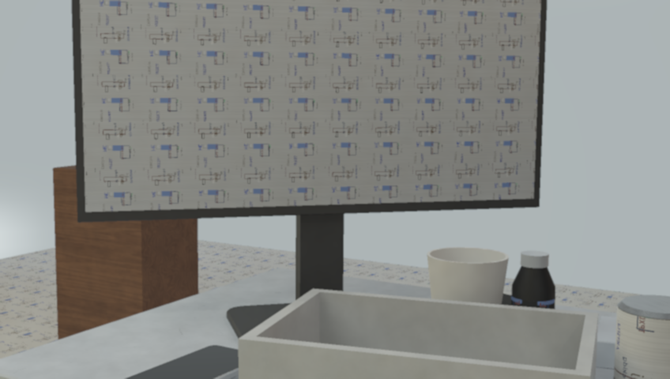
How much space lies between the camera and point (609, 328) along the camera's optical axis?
1.01 metres

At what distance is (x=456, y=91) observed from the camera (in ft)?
3.65

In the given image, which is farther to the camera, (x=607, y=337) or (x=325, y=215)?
(x=325, y=215)

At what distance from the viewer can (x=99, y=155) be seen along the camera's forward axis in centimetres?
101.0

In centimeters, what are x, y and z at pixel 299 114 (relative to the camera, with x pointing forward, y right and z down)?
(106.3, -4.2, -8.8)

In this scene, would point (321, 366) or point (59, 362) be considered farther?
point (59, 362)

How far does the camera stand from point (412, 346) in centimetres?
94.6

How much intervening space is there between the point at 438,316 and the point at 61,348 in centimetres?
42.4

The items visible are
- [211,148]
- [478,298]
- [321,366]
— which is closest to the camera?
[321,366]

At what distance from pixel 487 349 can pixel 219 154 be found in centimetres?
37.6

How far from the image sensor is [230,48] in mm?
1033

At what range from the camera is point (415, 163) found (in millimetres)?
1109

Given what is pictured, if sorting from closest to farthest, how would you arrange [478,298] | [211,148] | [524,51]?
[478,298] → [211,148] → [524,51]

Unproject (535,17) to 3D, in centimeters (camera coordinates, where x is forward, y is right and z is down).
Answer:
(112.7, 25.0, -21.5)

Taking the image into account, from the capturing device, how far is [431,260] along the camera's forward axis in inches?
38.37

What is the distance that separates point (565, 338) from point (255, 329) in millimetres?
310

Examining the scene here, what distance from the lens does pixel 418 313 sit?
0.94m

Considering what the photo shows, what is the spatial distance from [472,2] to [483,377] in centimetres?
53.4

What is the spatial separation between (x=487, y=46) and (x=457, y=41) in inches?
1.56

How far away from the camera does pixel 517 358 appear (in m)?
0.91

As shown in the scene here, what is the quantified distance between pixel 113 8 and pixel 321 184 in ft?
1.02

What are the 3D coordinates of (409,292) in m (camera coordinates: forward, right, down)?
(1.286, 0.107, 0.147)

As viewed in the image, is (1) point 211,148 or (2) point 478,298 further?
(1) point 211,148
